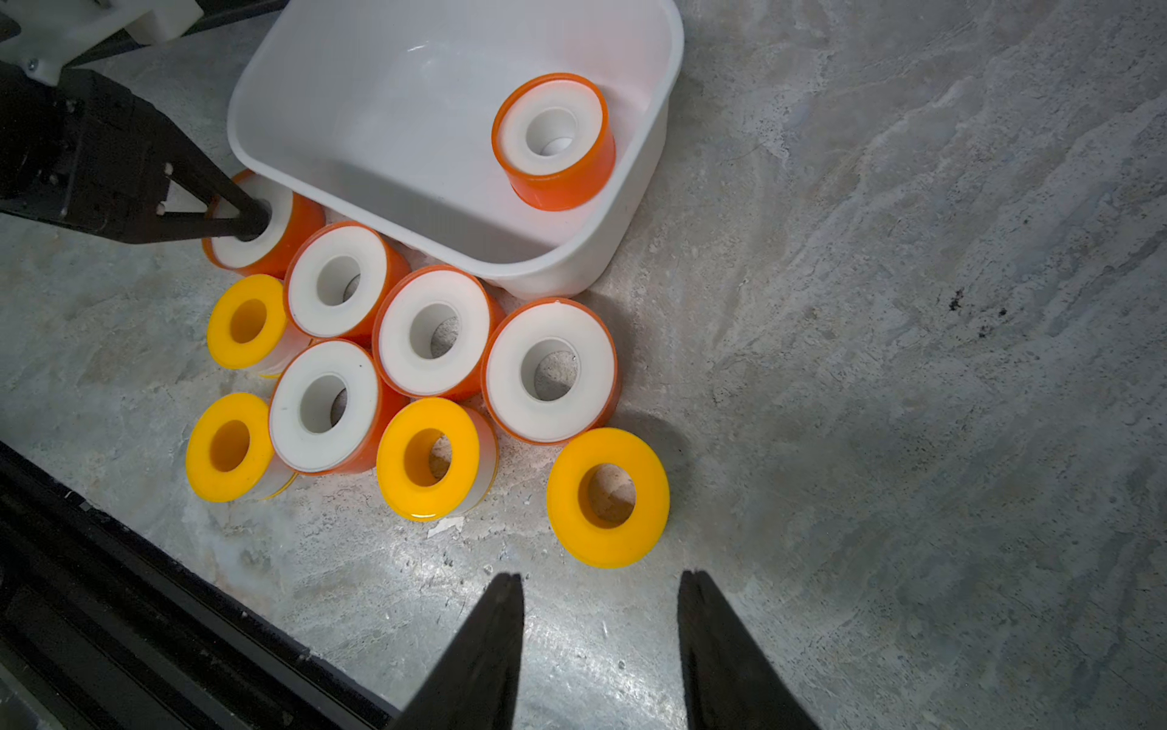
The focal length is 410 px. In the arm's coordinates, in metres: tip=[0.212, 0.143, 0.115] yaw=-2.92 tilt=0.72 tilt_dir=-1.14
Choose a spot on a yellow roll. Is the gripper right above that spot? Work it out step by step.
Yellow roll: pixel (608, 497)
Spot straight below the gripper: (627, 535)
Error right in the image ≈ -0.012 m
Error up in the image ≈ 0.014 m
Image right, in the arm's axes = (cos(yaw), sin(yaw)) = (cos(-2.92), sin(-2.92)) = (-0.976, -0.220)
Image up, in the arm's axes = (-sin(yaw), cos(yaw)) = (0.220, -0.976)
Move = error right · image right + error up · image up = -0.012 · (-0.976, -0.220) + 0.014 · (0.220, -0.976) = (0.015, -0.011) m
New position = tip + move = (0.212, 0.143) + (0.015, -0.011) = (0.227, 0.132) m
Distance to move = √(0.015² + (-0.011)²) = 0.019 m
Lined up (within 0.02 m)? 0.019 < 0.02, so yes
